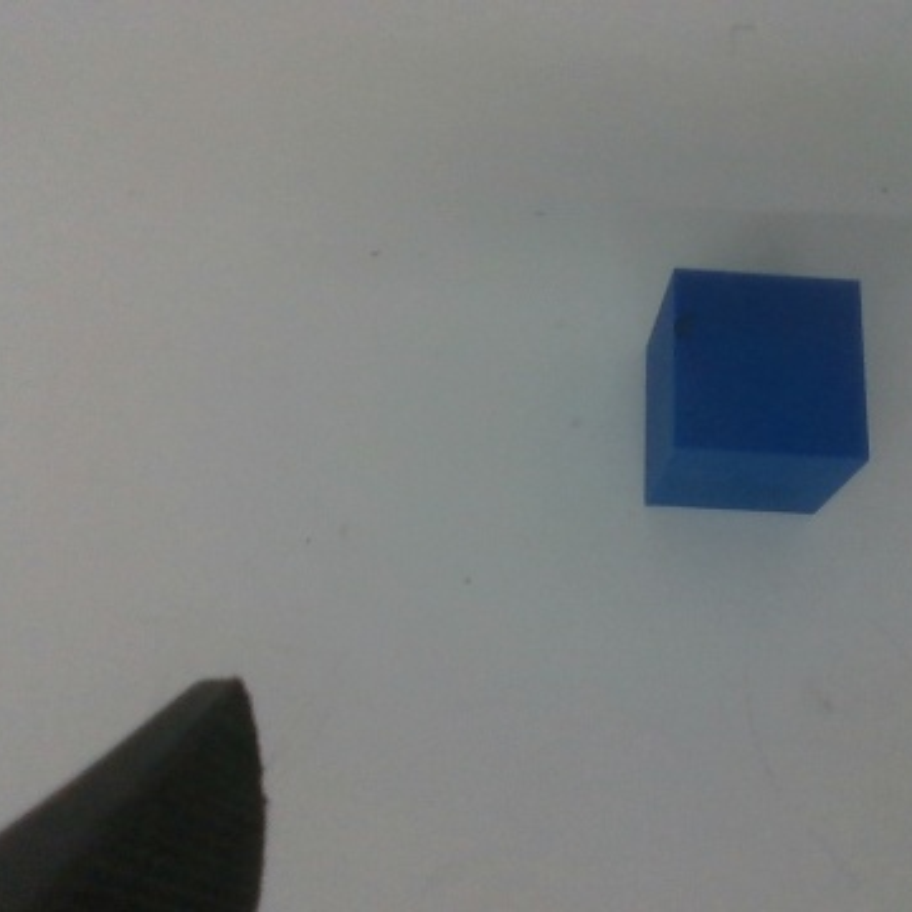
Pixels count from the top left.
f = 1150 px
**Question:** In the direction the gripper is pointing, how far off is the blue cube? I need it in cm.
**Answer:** 18.2 centimetres.

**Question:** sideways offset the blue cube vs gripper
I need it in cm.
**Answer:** 4.2 centimetres right.

